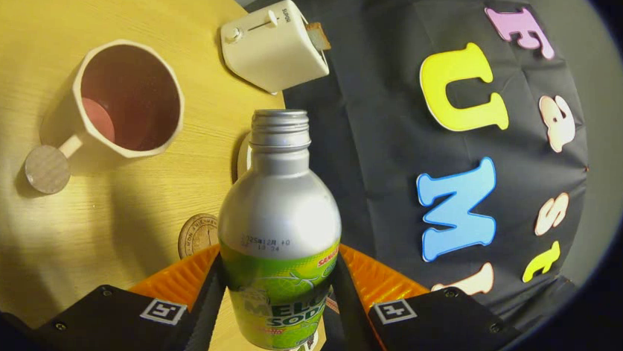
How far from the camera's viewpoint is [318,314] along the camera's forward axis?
131 mm

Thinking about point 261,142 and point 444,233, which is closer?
point 261,142

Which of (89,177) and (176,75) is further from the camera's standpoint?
(176,75)

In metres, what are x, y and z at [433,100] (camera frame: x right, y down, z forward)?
(0.363, -0.237, 0.617)

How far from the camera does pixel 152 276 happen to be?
0.300 feet

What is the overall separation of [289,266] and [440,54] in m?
0.785

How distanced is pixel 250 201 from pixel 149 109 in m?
0.122

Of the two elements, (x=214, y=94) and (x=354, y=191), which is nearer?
(x=214, y=94)

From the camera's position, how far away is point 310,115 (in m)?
0.688

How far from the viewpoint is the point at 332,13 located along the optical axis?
2.048 ft

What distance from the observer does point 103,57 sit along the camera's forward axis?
94 millimetres

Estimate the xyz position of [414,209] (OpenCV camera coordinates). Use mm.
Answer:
(301, 117, 666)

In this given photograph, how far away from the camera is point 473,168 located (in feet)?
2.027

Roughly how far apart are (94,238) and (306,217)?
0.184 m

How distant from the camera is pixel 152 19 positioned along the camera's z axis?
0.690 ft

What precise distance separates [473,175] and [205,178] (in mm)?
701

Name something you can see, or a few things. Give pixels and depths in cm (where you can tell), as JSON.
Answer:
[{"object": "white toaster-like box", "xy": [275, 46], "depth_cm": 33.6}, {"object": "small round tan disc", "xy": [198, 234], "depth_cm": 25.3}, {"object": "table", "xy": [24, 24]}, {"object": "cup", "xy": [127, 101], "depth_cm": 14.4}, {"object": "orange ribbed disc", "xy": [187, 280], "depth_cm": 9.6}]

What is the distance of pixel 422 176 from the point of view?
0.650 m
